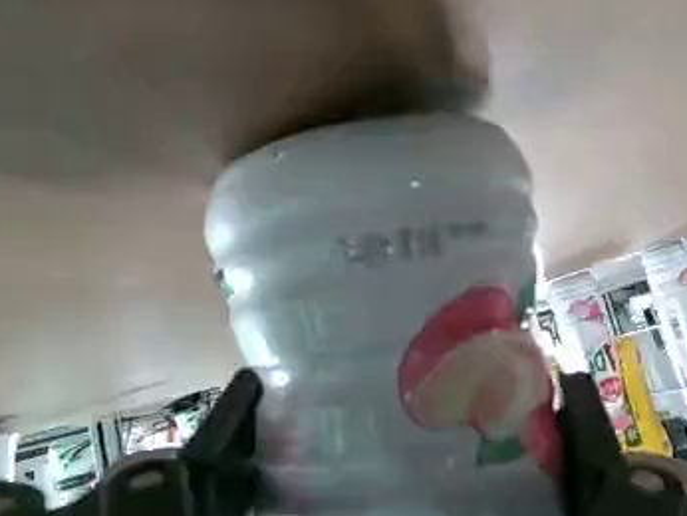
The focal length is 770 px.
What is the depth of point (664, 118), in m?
0.218
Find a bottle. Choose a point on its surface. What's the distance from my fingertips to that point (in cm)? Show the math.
Where the fingertips would meet: pixel (419, 401), depth ≈ 15.6 cm
Bottle: pixel (370, 241), depth ≈ 11.1 cm
Forward = object depth - fingertip depth = 11.1 - 15.6 = -4.5 cm
Right of the fingertips ≈ -0.5 cm
Down from the fingertips ≈ -3.8 cm
Straight-line distance = √(forward² + right² + down²) = √((-4.5)² + (-0.5)² + (-3.8)²) = 5.9 cm
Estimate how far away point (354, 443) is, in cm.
10.8
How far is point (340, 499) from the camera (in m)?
0.107
